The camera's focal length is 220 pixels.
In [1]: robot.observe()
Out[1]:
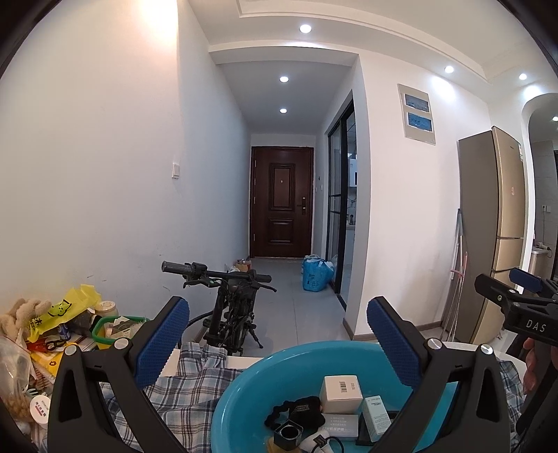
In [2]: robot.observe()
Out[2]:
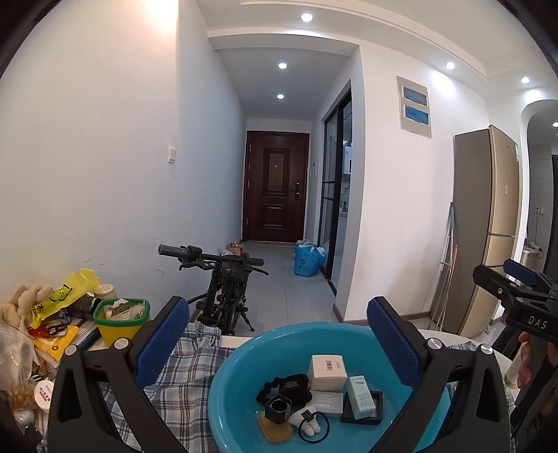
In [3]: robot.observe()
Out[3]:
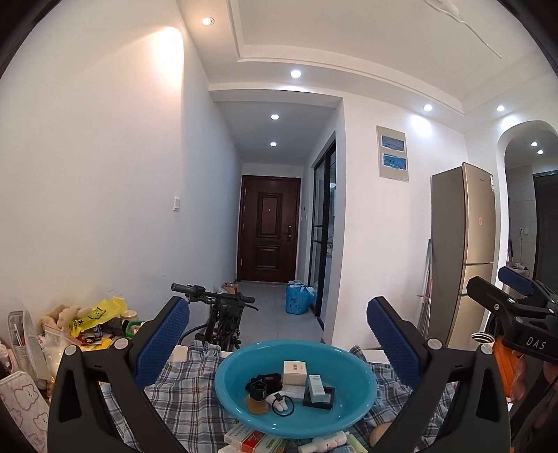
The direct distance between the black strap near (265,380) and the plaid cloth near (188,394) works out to 8 inches.
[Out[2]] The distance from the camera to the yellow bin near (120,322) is 13 inches.
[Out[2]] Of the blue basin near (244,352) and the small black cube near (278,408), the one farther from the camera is the blue basin.
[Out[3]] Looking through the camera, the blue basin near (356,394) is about 14 inches away.
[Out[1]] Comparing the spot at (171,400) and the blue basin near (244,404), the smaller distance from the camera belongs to the blue basin near (244,404).
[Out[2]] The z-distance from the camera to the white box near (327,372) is 12 inches.
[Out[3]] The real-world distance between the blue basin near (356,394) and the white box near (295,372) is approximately 6 inches.
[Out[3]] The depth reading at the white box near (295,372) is 18 inches.
